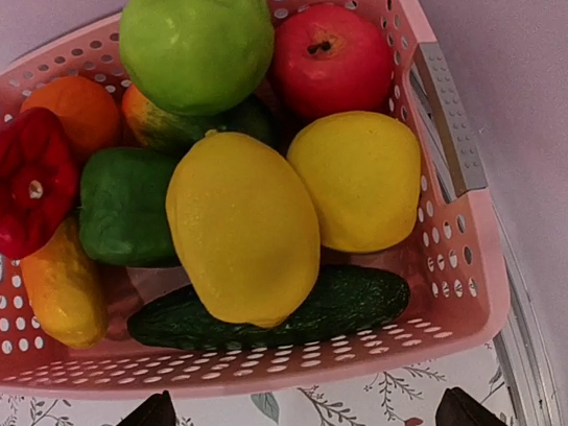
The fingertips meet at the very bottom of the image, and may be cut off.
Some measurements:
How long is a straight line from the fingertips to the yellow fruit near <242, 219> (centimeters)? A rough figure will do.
about 7 centimeters
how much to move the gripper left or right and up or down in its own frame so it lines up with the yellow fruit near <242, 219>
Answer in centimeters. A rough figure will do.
left 2 centimeters, up 4 centimeters
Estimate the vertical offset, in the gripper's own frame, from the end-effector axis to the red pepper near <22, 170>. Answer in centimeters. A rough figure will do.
up 6 centimeters
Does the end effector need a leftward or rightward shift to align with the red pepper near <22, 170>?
left
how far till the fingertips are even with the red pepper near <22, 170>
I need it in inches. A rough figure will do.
about 3 inches
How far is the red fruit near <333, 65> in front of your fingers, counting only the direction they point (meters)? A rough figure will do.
about 0.13 meters
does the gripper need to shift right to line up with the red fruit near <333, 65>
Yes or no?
yes
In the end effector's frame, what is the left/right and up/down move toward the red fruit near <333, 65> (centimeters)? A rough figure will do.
right 2 centimeters, up 9 centimeters
